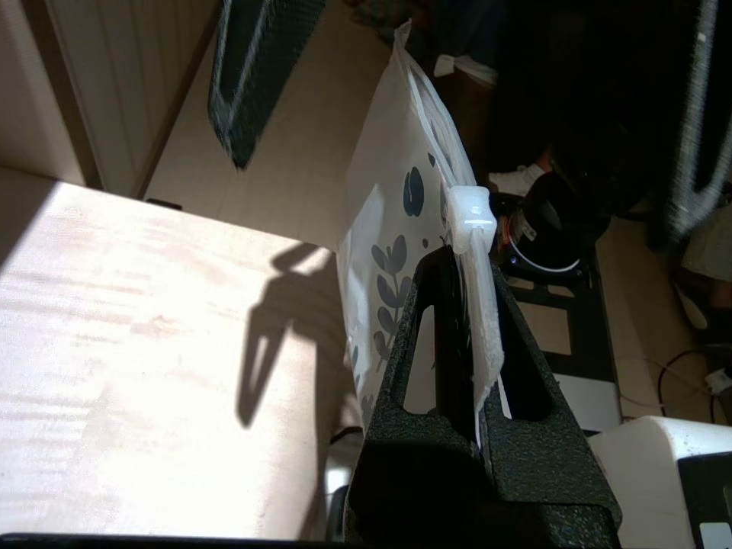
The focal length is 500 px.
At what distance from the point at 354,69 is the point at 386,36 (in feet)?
0.84

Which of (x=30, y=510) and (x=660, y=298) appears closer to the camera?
(x=30, y=510)

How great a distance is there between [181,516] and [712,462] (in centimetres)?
24.9

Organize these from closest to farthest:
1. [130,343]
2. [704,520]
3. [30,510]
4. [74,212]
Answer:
1. [704,520]
2. [30,510]
3. [130,343]
4. [74,212]

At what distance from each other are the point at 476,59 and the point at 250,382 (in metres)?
1.18

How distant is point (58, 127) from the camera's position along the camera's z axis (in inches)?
12.10

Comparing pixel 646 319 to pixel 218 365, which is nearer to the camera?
pixel 218 365

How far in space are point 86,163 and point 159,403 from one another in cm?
16.8

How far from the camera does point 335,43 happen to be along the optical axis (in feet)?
5.57

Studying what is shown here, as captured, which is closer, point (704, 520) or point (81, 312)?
point (704, 520)

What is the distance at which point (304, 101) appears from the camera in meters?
1.52

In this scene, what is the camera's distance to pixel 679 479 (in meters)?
0.19

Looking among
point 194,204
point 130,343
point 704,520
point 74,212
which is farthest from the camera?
point 194,204

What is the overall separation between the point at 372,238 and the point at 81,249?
233 millimetres

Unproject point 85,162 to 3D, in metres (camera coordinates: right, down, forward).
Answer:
(-0.180, -0.072, 0.339)

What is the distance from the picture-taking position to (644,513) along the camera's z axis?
20.3cm

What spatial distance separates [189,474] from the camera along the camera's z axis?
10.71 inches

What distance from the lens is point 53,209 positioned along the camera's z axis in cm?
33.6

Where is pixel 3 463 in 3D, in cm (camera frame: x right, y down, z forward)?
(-17.6, 9.3, 25.8)

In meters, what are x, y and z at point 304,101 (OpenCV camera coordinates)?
(-0.176, -0.516, 1.512)

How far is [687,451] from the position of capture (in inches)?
7.65

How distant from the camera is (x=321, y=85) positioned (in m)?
1.57

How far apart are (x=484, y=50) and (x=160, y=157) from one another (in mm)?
846
